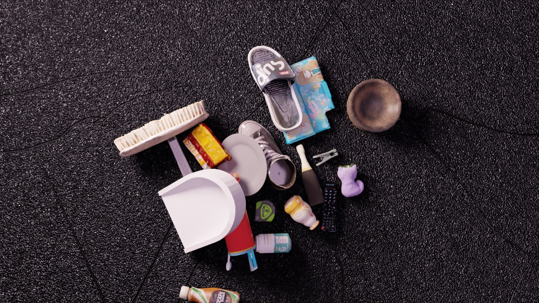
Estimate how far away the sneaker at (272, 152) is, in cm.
110.1
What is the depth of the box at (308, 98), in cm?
116.5
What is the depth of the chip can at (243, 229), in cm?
107.0
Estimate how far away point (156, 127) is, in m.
1.05
